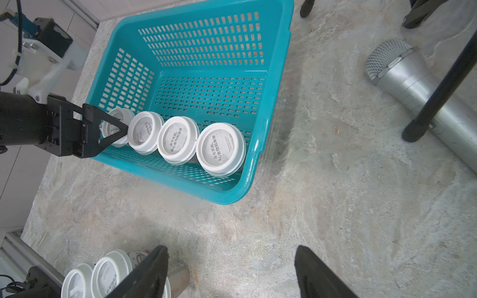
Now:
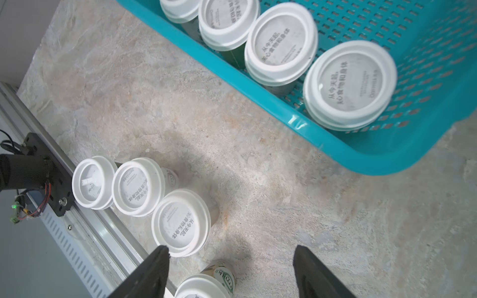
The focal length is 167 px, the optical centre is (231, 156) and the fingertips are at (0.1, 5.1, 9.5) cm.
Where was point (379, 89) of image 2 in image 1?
[234, 143]
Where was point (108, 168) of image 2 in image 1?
[87, 271]
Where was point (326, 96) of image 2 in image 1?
[212, 159]
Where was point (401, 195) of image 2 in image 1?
[306, 197]
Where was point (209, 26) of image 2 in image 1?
[135, 144]
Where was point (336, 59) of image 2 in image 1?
[208, 136]
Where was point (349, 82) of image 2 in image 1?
[220, 145]
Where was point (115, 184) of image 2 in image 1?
[93, 283]
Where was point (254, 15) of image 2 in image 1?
[159, 128]
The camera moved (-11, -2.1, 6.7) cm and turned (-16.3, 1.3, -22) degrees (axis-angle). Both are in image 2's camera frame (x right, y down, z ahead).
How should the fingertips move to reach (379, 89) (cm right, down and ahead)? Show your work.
Match in image 1: (234, 143)
Lens distortion: small
With the camera's turn undone = (234, 143) rotated by (16.3, -1.3, 22) degrees = (245, 96)
Disparity in x = 245 − 379 = -134 px
Pixels from centre = 245 − 231 = 14 px
Depth = (focal length × move right − pixels from centre × move ahead) ÷ disparity = (167 × (-11) − 14 × 6.7) ÷ (-134) = (-1837 − 93.8) ÷ (-134) = -1930.8 ÷ (-134) = 14.4 cm
Right of the camera ≈ 12.8 cm
Down from the camera ≈ -5.5 cm
From the fingertips = (right, down, depth) − fingertips = (12.8, -5.5, 14.4) − (0.1, 5.1, 9.5) = (12.7, -10.6, 4.9) cm
Between the fingers? no
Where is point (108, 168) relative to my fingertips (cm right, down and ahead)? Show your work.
Match in image 1: (87, 271)
Lens distortion: small
With the camera's turn undone = (87, 271) rotated by (16.3, -1.3, 22) degrees = (73, 159)
Disparity in x = 73 − 108 = -35 px
Pixels from centre = 73 − 231 = -158 px
Depth = (focal length × move right − pixels from centre × move ahead) ÷ disparity = (167 × (-11) − (-158) × 6.7) ÷ (-35) = (-1837 − (-1058.6)) ÷ (-35) = -778.4 ÷ (-35) = 22.2 cm
Right of the camera ≈ -16.3 cm
Down from the camera ≈ 1.4 cm
From the fingertips = (right, down, depth) − fingertips = (-16.3, 1.4, 22.2) − (0.1, 5.1, 9.5) = (-16.4, -3.7, 12.7) cm
Between the fingers? no
